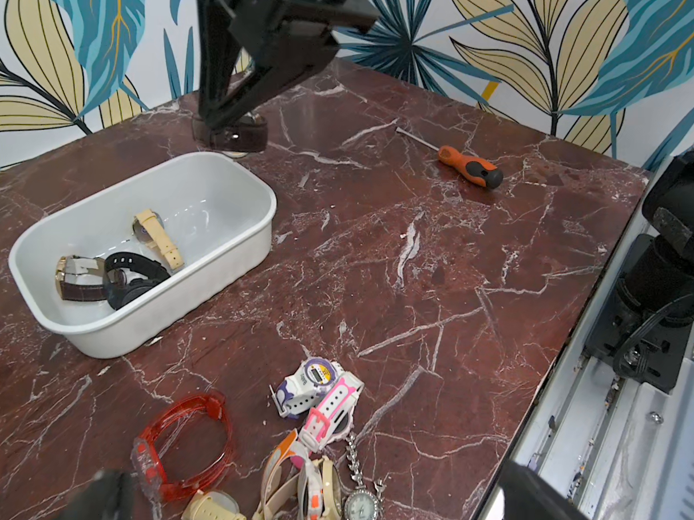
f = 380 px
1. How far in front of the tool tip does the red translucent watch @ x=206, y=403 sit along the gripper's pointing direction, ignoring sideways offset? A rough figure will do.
7 in
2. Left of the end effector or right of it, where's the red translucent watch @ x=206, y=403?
left
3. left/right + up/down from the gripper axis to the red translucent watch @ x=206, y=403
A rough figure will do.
4 in to the left, 6 in down
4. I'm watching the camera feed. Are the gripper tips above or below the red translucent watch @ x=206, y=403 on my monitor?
below
